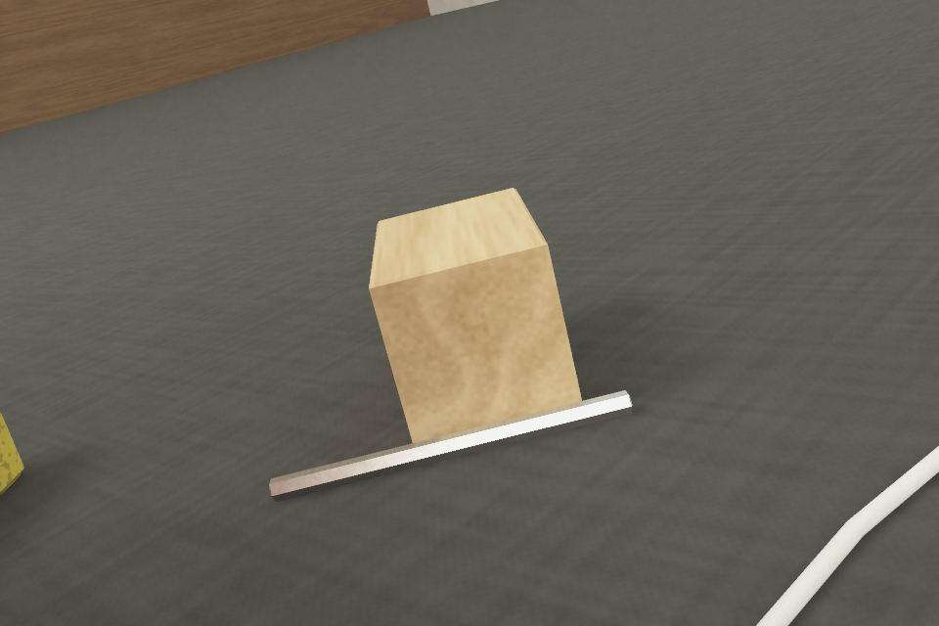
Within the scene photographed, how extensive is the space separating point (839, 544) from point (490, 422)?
8.8cm

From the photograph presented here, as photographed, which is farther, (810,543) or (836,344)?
(836,344)

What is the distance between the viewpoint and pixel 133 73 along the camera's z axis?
3.502 meters

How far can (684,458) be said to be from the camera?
19.3 cm

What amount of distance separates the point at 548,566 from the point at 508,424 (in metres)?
0.051

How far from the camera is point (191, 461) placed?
251 millimetres

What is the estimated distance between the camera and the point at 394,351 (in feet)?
0.704

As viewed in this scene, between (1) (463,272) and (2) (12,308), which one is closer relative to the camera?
(1) (463,272)

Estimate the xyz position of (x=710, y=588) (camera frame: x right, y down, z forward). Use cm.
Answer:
(3.8, 4.3, 15.3)

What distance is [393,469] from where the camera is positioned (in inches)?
8.51

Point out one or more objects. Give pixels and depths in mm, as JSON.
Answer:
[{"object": "block", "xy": [470, 315], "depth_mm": 213}]

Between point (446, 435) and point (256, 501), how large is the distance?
0.045m

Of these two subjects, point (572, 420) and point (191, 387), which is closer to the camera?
point (572, 420)

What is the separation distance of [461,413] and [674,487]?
5.5cm

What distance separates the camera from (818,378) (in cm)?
21.2

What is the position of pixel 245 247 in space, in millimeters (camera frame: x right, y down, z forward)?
(-112, -33, 491)

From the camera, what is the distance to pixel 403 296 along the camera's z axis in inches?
8.31

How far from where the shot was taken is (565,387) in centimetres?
22.0
